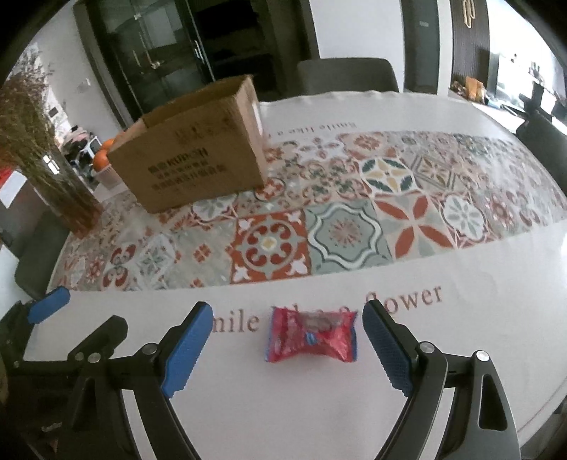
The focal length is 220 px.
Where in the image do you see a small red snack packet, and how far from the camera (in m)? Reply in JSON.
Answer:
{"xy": [311, 334], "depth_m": 0.167}

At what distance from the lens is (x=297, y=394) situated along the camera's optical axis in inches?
6.46

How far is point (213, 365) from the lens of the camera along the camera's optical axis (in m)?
0.191

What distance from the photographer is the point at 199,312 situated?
0.100 m

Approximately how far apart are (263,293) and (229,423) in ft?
0.482

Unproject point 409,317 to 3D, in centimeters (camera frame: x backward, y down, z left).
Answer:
(-18.2, 7.3, -12.1)

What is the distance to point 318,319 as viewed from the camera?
187 millimetres

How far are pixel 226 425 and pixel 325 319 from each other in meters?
0.148

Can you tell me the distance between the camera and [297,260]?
24.4cm

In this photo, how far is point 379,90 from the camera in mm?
566

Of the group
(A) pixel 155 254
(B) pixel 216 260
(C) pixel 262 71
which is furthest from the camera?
(C) pixel 262 71

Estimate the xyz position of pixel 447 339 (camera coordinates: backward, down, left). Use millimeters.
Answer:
(-159, 95, -160)

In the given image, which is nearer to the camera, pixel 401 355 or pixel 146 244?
pixel 401 355

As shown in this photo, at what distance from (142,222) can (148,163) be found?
136mm

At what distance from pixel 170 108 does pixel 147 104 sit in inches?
59.81

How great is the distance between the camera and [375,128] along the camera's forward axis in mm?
386

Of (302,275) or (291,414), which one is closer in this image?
(291,414)

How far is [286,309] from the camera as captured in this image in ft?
0.675
